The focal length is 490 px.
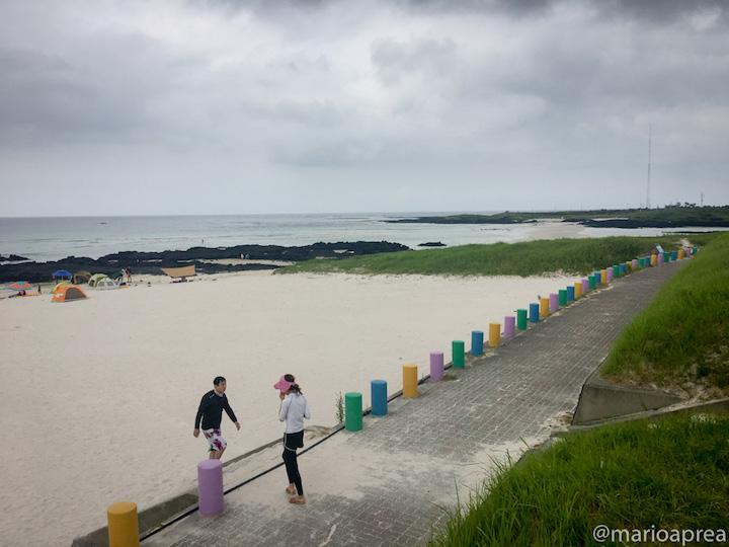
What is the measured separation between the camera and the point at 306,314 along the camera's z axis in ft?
67.2

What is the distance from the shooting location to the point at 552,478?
4.70 metres

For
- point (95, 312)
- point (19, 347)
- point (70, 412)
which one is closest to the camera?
point (70, 412)

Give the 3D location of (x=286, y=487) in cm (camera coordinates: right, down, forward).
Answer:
(-100, 272, 624)

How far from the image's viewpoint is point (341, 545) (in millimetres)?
4930

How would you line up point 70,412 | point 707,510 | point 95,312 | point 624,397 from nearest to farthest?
point 707,510 < point 624,397 < point 70,412 < point 95,312

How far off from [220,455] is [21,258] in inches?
2507

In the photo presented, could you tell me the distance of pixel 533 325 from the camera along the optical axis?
14977mm

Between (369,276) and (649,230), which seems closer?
(369,276)

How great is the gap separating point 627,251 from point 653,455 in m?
28.7

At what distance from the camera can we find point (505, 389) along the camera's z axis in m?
9.51

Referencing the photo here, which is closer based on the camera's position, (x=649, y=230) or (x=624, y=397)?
(x=624, y=397)

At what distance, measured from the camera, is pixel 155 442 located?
918 centimetres

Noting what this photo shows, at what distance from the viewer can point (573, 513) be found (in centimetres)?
418

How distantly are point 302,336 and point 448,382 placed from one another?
7.47 meters

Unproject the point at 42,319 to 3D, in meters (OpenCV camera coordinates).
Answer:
(-14.31, 2.04, 21.83)

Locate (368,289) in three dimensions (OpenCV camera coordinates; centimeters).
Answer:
(19, 86, 2683)

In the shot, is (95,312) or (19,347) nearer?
(19,347)

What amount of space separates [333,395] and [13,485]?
582 cm

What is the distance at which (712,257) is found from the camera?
15.9m

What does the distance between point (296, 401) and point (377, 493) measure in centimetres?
148

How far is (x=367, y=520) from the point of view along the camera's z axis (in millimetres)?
5379

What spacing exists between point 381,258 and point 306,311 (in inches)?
618
